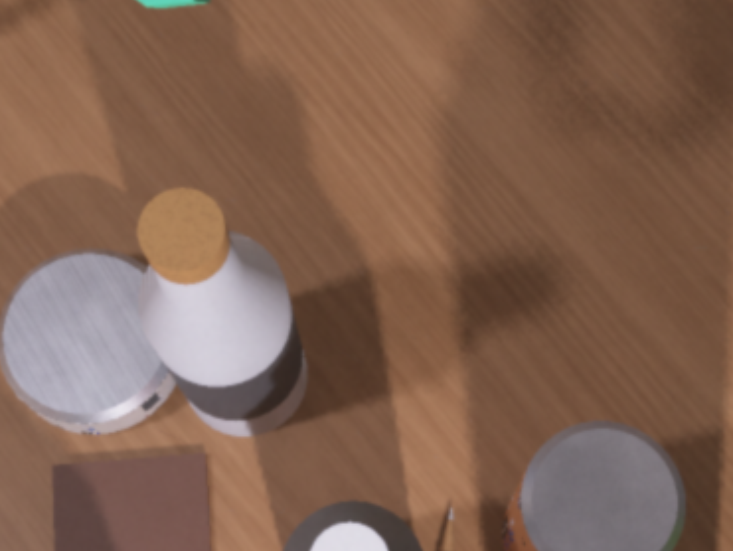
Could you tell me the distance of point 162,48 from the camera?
804mm

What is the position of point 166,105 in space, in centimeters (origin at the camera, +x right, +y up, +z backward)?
(-10.2, 8.6, -79.5)

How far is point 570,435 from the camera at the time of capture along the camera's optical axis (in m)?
0.621

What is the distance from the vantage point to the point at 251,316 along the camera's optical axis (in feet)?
1.959

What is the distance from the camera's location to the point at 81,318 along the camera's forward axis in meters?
0.728

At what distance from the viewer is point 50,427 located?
750 millimetres

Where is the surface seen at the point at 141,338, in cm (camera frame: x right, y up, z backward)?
(-10.5, -3.0, -72.5)

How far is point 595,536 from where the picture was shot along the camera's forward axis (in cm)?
60.9

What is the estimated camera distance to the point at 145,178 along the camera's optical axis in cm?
78.5

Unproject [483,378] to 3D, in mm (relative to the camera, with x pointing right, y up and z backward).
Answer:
(57, -50, -752)

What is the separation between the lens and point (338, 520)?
0.611 metres

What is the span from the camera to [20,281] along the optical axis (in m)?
0.737
